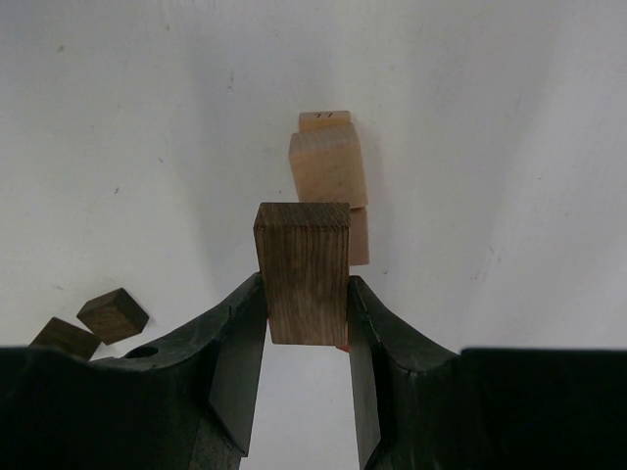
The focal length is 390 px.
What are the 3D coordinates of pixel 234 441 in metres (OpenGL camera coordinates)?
(-0.021, -0.051, -0.093)

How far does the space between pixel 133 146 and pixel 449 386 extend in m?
0.200

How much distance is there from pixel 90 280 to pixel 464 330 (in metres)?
0.252

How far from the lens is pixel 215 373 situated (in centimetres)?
7.6

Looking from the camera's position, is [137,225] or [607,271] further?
[607,271]

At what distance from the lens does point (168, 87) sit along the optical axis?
0.594ft

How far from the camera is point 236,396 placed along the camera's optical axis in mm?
95

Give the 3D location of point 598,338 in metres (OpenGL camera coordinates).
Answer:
(0.201, -0.076, -0.276)

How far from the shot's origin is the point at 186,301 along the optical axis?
9.91 inches

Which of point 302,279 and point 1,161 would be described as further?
point 1,161

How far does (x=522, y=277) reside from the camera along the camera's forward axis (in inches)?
9.66

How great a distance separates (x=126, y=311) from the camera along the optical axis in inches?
9.60

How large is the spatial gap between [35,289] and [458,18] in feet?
0.946

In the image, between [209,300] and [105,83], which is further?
[209,300]

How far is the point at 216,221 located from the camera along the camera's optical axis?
0.723ft

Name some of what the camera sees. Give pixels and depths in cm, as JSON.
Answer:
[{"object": "wood block tower", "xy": [328, 169], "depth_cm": 15.8}, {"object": "dark brown rectangular wooden block", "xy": [302, 257], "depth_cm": 12.5}]

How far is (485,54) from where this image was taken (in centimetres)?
17.5

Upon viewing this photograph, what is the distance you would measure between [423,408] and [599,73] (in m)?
0.203
